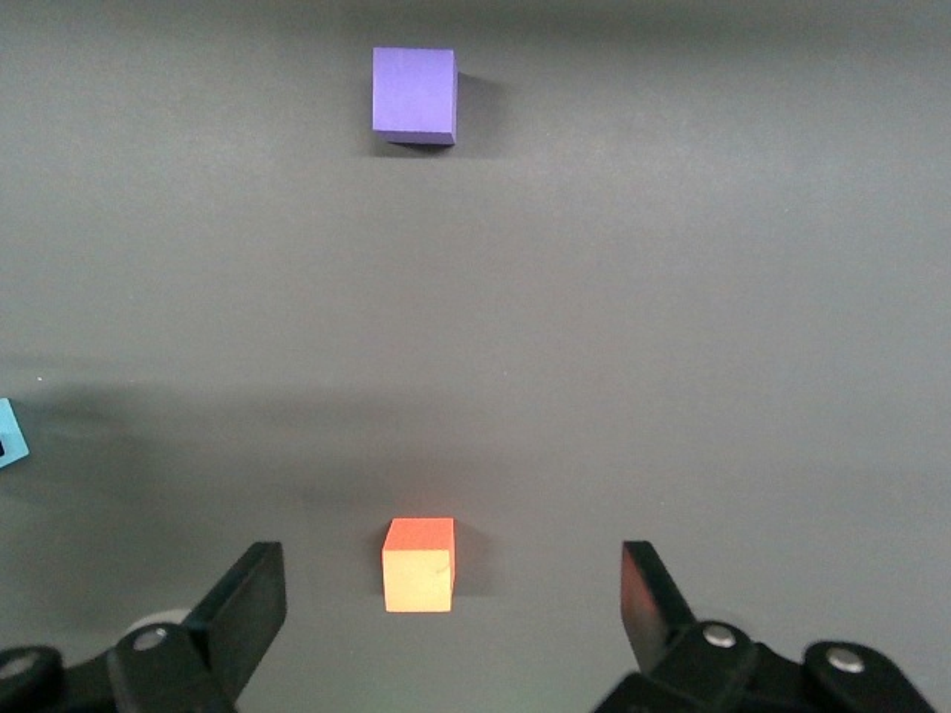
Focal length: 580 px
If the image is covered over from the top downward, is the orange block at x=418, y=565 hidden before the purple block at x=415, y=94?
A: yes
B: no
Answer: B
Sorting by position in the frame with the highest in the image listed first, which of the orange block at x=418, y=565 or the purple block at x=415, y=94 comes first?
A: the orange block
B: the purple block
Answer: B
